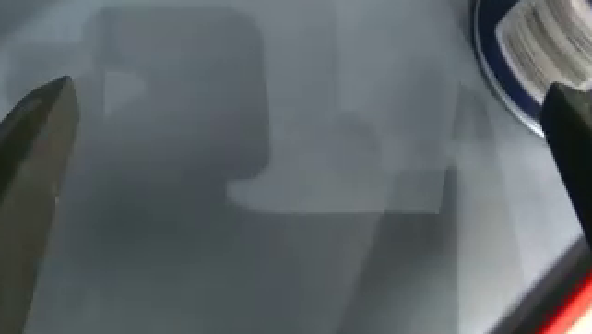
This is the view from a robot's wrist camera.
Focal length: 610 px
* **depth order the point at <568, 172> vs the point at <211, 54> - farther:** The point at <211, 54>.
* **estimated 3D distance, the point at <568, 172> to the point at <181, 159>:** 8.8 cm.
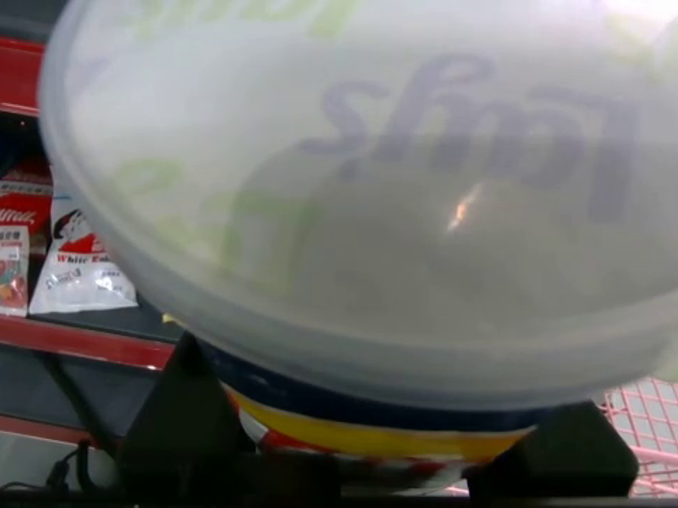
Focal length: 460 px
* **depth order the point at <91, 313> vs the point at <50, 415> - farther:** The point at <50, 415>.
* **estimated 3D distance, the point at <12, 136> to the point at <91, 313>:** 34.8 cm.
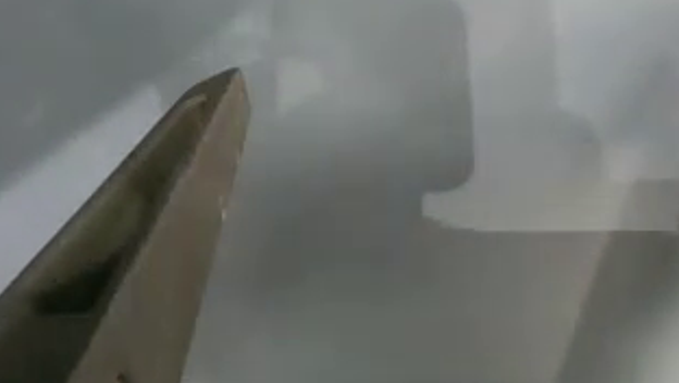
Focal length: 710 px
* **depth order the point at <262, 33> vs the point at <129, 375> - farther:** The point at <262, 33>.
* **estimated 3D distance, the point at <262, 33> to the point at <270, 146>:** 2.7 cm.
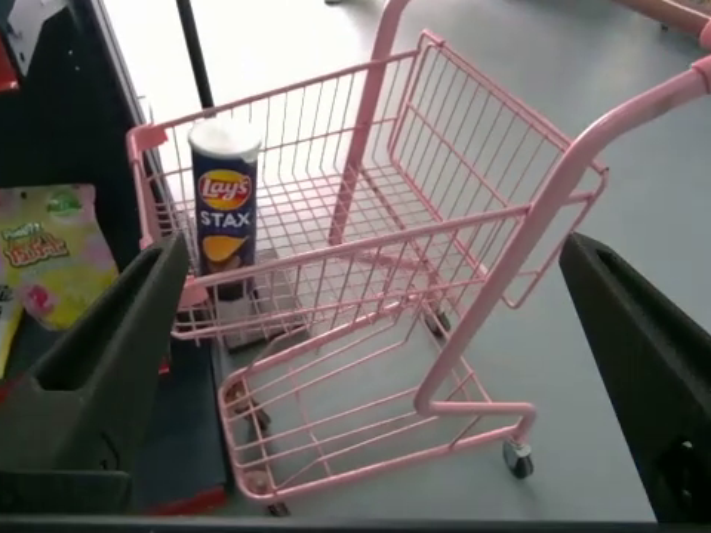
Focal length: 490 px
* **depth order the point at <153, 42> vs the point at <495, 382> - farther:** The point at <153, 42>.
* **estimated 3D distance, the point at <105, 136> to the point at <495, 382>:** 102.7 cm.
